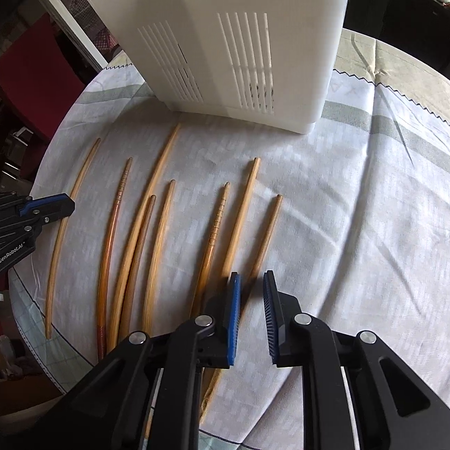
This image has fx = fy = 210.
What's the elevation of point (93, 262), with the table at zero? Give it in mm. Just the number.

0

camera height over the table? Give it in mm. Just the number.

132

